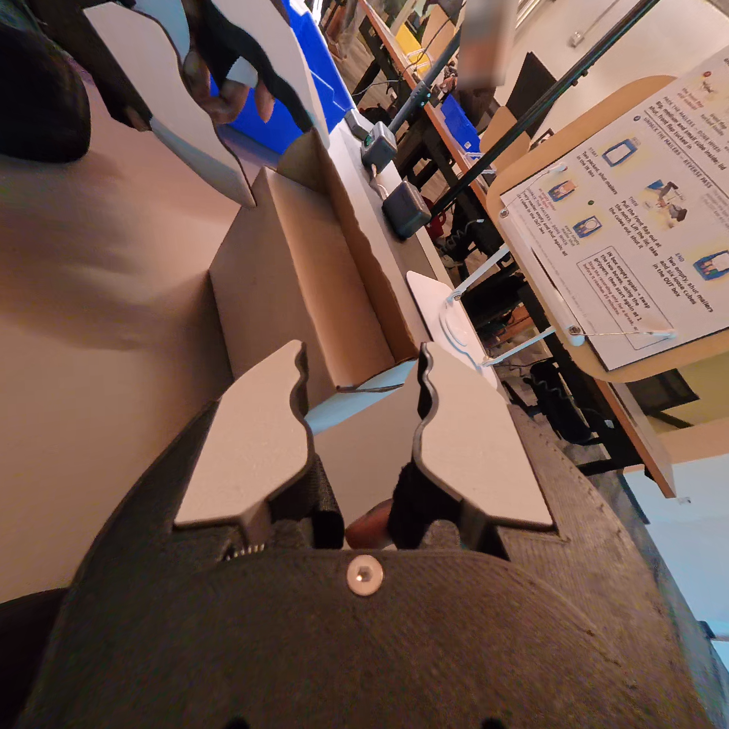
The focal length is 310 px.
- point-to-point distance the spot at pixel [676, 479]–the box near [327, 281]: 482 cm
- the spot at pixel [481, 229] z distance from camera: 172 cm
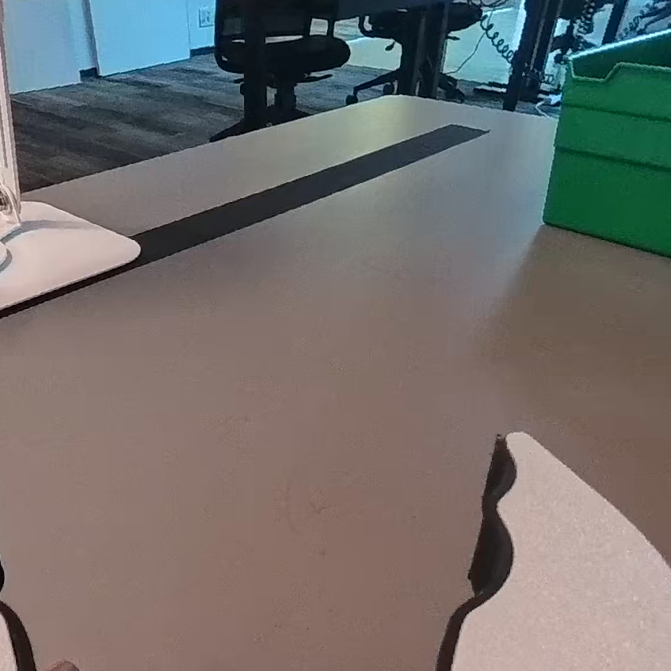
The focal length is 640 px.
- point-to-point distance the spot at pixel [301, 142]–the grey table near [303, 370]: 43 cm
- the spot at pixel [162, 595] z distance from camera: 19 cm
